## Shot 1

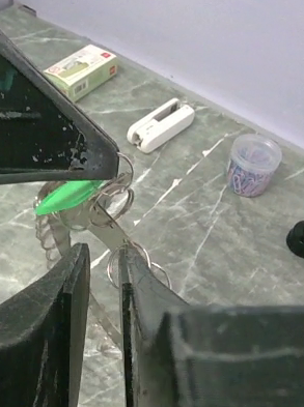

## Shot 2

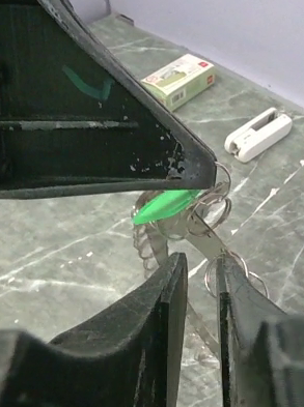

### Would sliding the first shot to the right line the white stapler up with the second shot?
yes

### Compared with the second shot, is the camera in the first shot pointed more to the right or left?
right

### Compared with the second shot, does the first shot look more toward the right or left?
right

